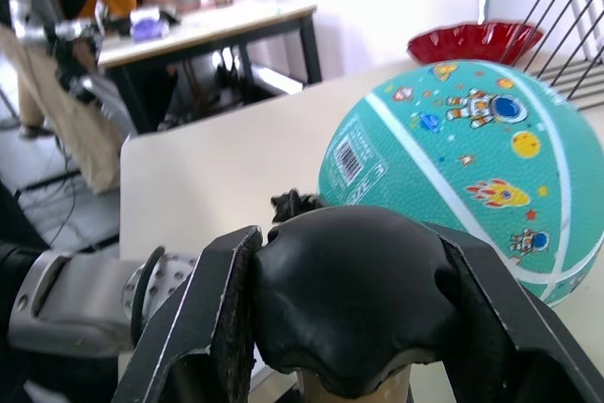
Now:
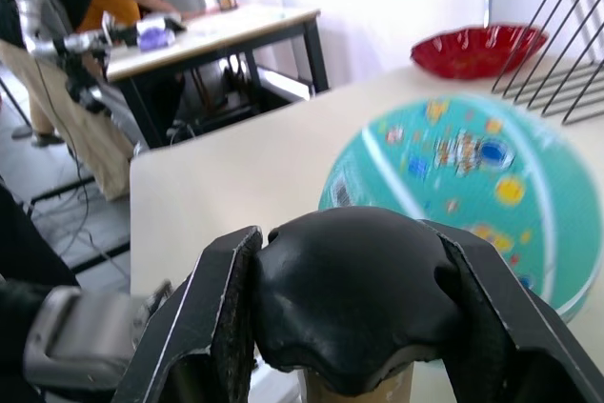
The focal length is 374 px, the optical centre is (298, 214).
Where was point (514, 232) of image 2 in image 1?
[531, 186]
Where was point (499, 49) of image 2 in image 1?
[495, 44]
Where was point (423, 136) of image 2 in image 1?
[434, 93]
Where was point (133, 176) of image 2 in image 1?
[125, 160]
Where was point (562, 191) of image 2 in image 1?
[576, 146]
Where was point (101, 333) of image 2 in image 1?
[92, 299]
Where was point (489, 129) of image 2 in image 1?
[501, 84]
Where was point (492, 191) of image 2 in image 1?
[508, 145]
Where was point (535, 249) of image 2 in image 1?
[550, 203]
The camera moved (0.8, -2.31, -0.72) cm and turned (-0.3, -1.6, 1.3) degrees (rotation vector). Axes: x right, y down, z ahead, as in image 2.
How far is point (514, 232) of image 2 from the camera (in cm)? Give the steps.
In image 1: (531, 186)
Lens distortion: small
With the camera's turn undone = (531, 186) rotated by (0.3, 1.6, -1.3) degrees = (545, 178)
Disparity in y = 178 - 232 = -54 px
Pixels from centre = 178 - 214 = -36 px
Depth = (focal length × move down - pixels from centre × move ahead) / disparity = (374 × (-2.31) - (-36) × (-0.72)) / (-54) = (-863.94 - 25.92) / (-54) = -889.86 / (-54) = 16.5 cm
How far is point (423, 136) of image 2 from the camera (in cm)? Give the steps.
In image 1: (434, 93)
Lens distortion: small
With the camera's turn undone = (434, 93) rotated by (0.3, 1.6, -1.3) degrees = (443, 86)
Disparity in y = 86 - 136 = -50 px
Pixels from centre = 86 - 214 = -128 px
Depth = (focal length × move down - pixels from centre × move ahead) / disparity = (374 × (-2.31) - (-128) × (-0.72)) / (-50) = (-863.94 - 92.16) / (-50) = -956.1 / (-50) = 19.1 cm
